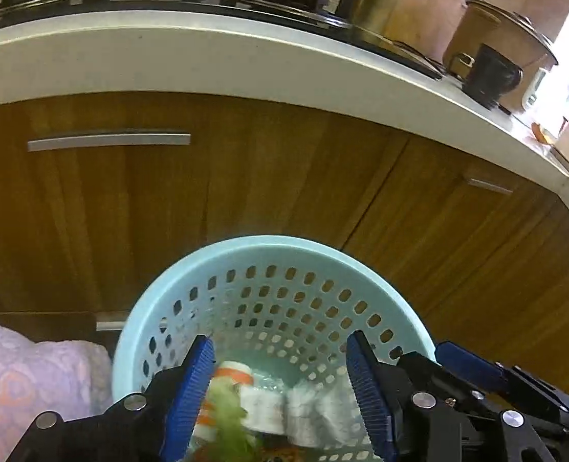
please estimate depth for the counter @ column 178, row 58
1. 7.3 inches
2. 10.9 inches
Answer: 1.
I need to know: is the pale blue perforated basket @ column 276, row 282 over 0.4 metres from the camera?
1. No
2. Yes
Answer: 1.
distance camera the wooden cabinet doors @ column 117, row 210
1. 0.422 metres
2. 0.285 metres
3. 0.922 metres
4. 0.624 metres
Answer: 2.
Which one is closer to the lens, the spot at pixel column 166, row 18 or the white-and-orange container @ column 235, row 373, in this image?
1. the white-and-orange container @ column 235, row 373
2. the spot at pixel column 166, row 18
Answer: 2.
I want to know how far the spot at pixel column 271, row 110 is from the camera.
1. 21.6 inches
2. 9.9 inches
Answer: 2.
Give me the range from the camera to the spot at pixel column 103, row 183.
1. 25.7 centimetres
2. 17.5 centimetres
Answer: 1.
